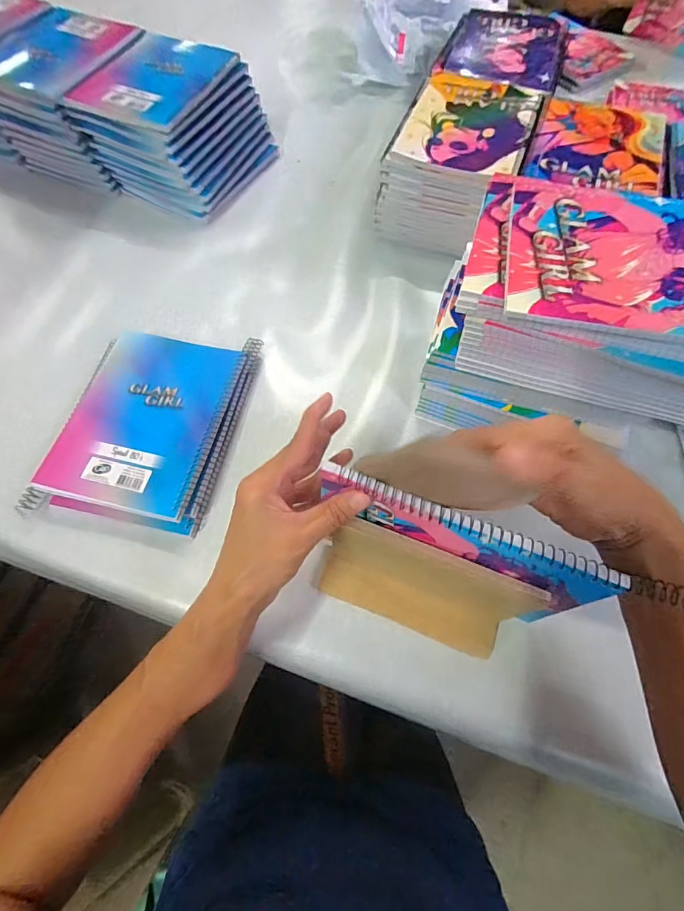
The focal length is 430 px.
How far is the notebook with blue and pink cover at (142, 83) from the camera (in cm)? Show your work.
Endpoints: (65, 105), (239, 56)
Physical size ≈ 24.1 cm
Size in pixels = sqrt((239 - 65)^2 + (105 - 56)^2) = 181 px
Depth = focal length * physical size / size in pixels = 430 * 24.1 / 181 = 57.3 cm
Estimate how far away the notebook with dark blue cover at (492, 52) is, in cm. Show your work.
Endpoints: (449, 37), (562, 62)
Physical size ≈ 16.4 cm
Size in pixels = sqrt((562 - 449)^2 + (62 - 37)^2) = 116 px
Depth = focal length * physical size / size in pixels = 430 * 16.4 / 116 = 60.8 cm
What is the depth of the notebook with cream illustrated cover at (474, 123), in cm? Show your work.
Endpoints: (405, 117), (528, 144)
Physical size ≈ 15.6 cm
Size in pixels = sqrt((528 - 405)^2 + (144 - 117)^2) = 126 px
Depth = focal length * physical size / size in pixels = 430 * 15.6 / 126 = 53.2 cm
